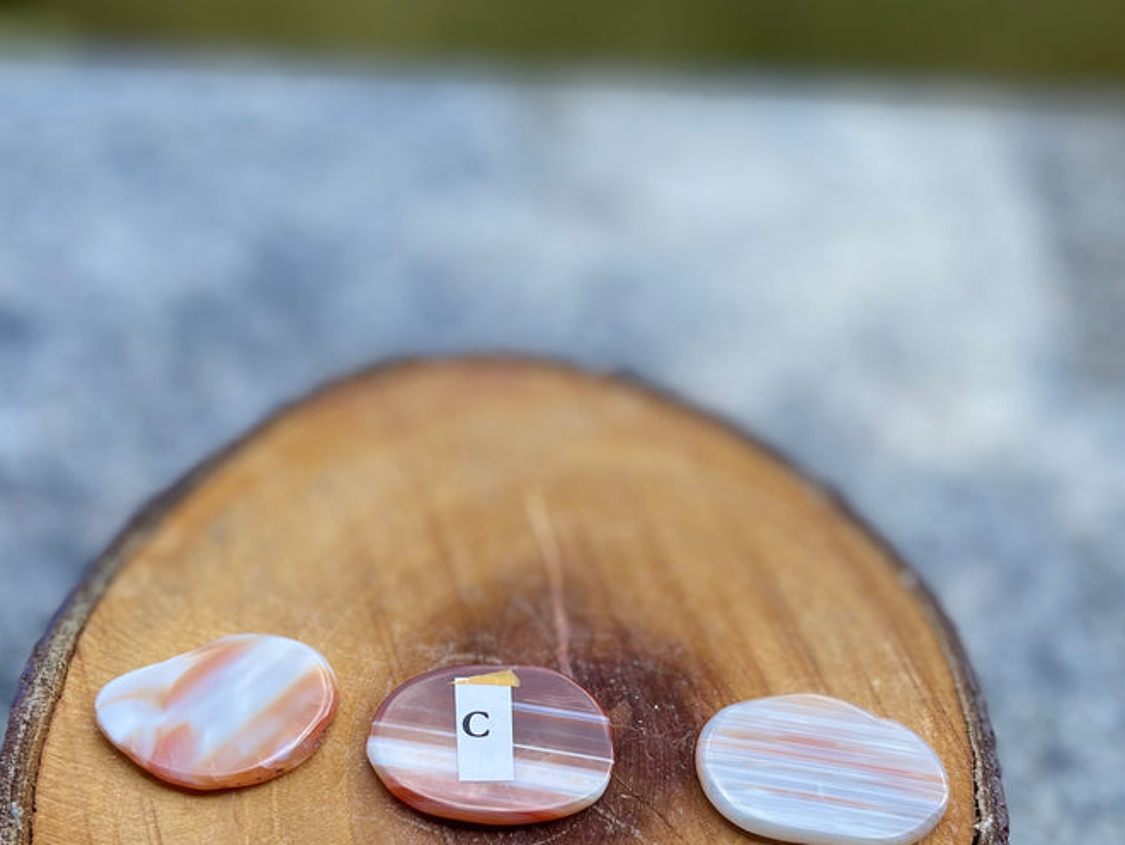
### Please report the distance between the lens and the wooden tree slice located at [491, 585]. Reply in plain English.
The wooden tree slice located at [491, 585] lies at roughly 27.1 centimeters from the camera.

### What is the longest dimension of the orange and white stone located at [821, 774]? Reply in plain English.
The longest visible dimension of the orange and white stone located at [821, 774] is 3.4 centimeters.

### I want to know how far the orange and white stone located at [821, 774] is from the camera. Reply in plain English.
From the viewpoint of this photo, the orange and white stone located at [821, 774] is 24.4 centimeters away.

